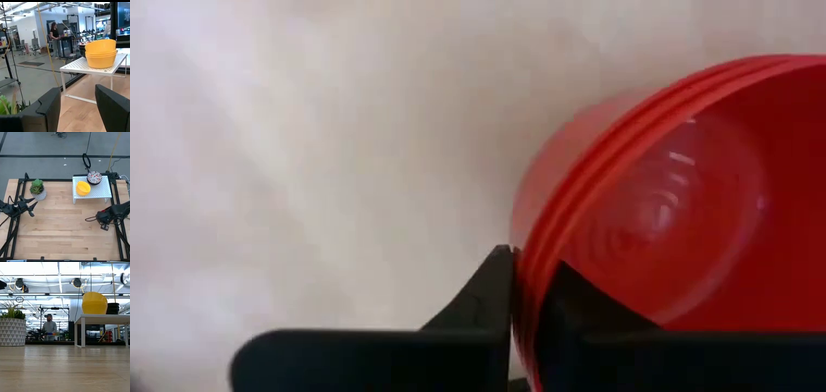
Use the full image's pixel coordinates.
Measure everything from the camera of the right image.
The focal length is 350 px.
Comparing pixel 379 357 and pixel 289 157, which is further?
pixel 289 157

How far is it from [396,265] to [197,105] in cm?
11.1

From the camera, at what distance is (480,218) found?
160mm

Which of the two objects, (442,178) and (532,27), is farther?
(442,178)

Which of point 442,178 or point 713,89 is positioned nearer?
point 713,89

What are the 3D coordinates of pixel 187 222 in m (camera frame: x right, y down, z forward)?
(-0.147, 0.012, 0.175)

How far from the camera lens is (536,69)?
13.1cm

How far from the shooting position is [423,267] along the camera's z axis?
17.4 cm

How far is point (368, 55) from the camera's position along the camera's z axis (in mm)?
134

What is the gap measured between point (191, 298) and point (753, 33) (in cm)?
29.3

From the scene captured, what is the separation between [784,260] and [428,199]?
142 mm

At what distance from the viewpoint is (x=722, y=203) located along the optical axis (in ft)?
0.449

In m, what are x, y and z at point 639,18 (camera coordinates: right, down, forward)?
(0.055, -0.063, 0.121)

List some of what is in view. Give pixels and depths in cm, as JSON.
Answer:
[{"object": "red bowls", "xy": [674, 207], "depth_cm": 13.8}]

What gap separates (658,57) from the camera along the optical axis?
0.125 meters

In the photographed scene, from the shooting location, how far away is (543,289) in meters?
0.078

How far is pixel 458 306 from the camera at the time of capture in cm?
6.7

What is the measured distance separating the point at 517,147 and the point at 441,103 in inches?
1.38
